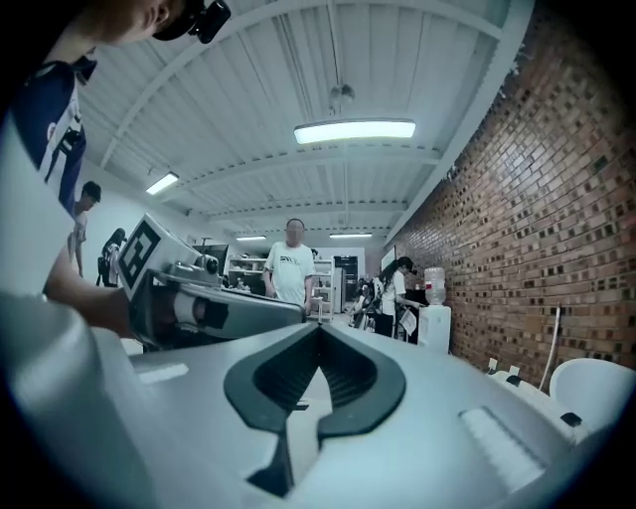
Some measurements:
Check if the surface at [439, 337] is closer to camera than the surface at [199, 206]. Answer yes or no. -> Yes.
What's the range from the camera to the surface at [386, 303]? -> Approximately 1.59 m.
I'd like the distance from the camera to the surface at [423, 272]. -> Approximately 2.22 m.
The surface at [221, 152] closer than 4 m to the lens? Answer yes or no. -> Yes.
